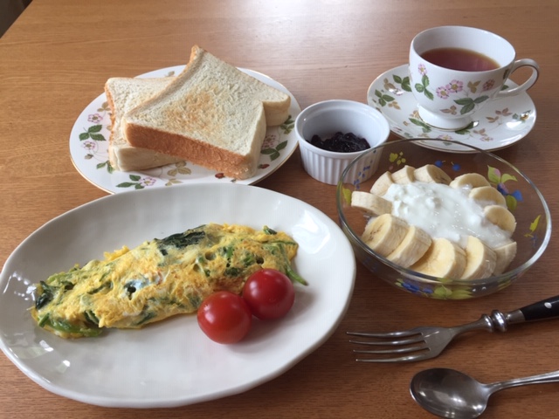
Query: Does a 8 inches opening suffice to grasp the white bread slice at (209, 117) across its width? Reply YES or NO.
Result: YES
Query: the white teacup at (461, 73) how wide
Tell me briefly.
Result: A gripper closing on the white teacup at (461, 73) needs an opening of about 4.0 inches.
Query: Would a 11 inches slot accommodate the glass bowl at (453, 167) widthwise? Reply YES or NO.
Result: YES
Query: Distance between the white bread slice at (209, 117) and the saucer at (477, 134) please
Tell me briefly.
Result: From the white bread slice at (209, 117) to the saucer at (477, 134) it is 8.7 inches.
